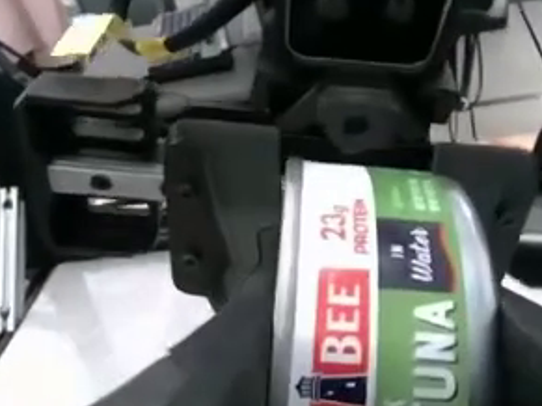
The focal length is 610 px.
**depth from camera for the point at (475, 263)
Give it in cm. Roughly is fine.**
9 cm

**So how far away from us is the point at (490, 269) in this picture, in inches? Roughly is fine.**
4 in

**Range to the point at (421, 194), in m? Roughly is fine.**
0.10 m

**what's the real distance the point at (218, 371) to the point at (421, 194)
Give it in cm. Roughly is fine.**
5 cm

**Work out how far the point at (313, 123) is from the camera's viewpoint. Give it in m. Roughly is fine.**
0.16 m

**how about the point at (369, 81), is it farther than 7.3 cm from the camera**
yes

